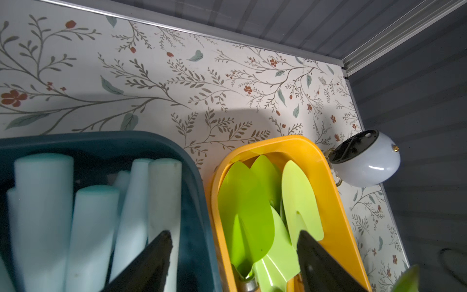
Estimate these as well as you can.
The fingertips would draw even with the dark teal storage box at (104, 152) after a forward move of 5.5cm.
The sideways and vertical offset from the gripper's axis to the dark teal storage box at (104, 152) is 10.5cm left and 2.3cm up.
